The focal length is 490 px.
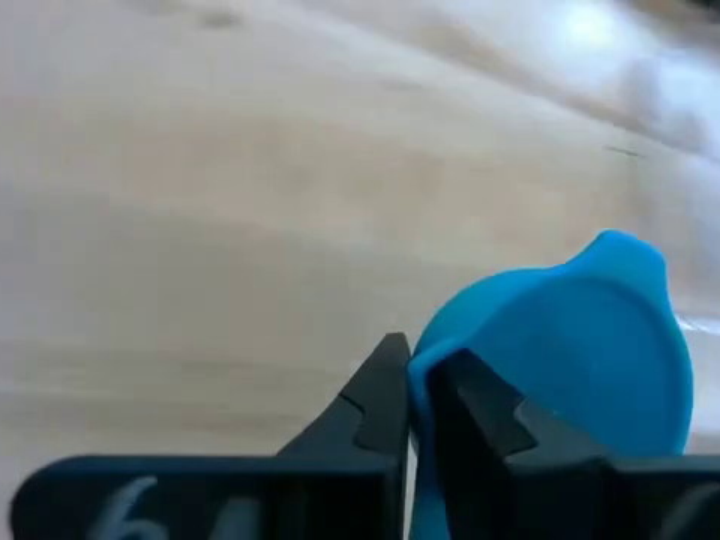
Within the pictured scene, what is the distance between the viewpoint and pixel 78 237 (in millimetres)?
146

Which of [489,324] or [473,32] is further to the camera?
[473,32]

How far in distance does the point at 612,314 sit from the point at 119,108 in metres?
0.154

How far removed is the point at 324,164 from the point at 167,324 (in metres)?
0.078

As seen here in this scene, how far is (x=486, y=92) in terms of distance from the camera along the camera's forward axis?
213mm

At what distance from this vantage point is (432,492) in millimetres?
88

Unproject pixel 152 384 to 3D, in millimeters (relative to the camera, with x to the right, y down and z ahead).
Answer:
(-63, 35, 149)

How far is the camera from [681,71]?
26.9 centimetres

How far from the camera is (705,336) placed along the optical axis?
0.822 feet

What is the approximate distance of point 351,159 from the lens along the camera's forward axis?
0.183m

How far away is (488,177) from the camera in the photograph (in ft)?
0.679

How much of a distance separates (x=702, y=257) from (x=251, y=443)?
25.2cm

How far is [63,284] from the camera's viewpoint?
0.143 m

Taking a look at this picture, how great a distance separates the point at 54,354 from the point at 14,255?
30mm

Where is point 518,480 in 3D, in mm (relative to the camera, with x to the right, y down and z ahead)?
(18, 24, 54)

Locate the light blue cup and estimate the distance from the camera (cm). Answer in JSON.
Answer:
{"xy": [587, 357], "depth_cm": 10.9}

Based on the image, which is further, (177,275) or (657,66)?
(657,66)

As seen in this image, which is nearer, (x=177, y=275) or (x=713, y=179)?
(x=177, y=275)
